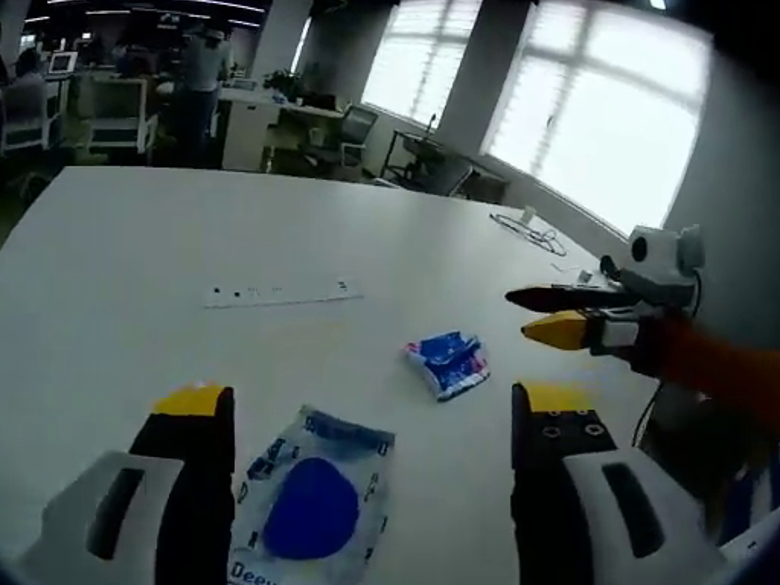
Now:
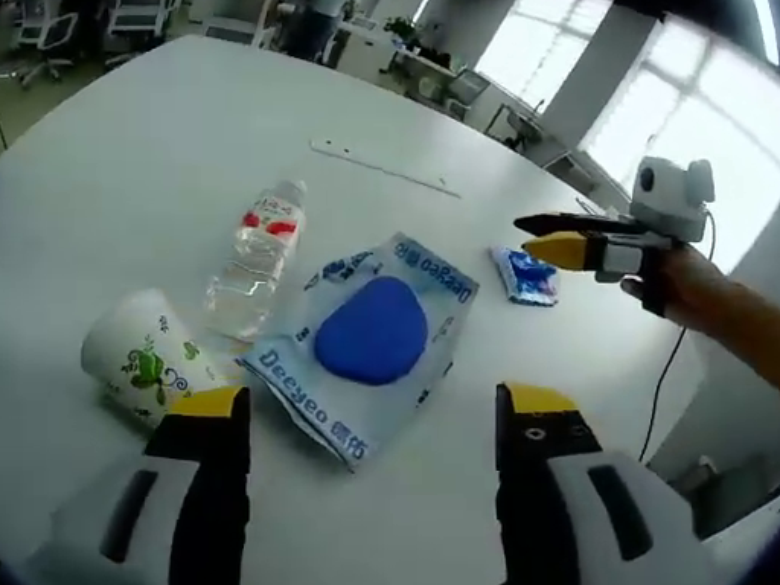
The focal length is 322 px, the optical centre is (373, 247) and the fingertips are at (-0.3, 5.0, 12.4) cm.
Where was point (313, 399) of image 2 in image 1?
out of view
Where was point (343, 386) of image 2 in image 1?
[302, 565]
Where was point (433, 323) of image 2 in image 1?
[360, 486]
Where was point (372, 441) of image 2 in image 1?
out of view
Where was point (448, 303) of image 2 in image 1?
[370, 461]
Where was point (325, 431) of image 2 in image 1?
out of view
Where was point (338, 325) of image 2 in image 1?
[280, 520]
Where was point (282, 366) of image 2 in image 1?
[249, 571]
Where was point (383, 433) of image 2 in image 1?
out of view
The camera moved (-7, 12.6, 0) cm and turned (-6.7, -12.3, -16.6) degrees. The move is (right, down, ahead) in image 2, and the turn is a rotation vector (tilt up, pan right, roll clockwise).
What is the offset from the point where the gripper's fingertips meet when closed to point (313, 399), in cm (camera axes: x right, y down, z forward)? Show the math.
In image 1: out of view, so can't triangulate
Depth: about 18.5 cm
Right of the camera: about -3.8 cm
Down from the camera: about 9.6 cm
From the fingertips = (right, down, depth) - fingertips = (-3.8, 9.6, 18.5) - (-0.3, 5.0, 12.4) = (-3.5, 4.6, 6.1) cm
Between the fingers? no
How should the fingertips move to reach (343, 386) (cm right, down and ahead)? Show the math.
In image 1: (302, 565)
Lens distortion: too large to triangulate
Depth: about 20.7 cm
Right of the camera: about -2.1 cm
Down from the camera: about 9.6 cm
From the fingertips = (right, down, depth) - fingertips = (-2.1, 9.6, 20.7) - (-0.3, 5.0, 12.4) = (-1.8, 4.6, 8.3) cm
Between the fingers? no
